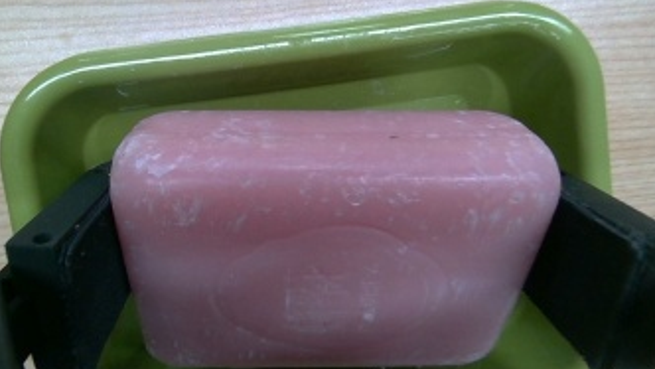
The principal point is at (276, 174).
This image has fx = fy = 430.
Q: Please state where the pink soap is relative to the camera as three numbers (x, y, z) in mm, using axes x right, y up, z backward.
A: (9, -10, -72)
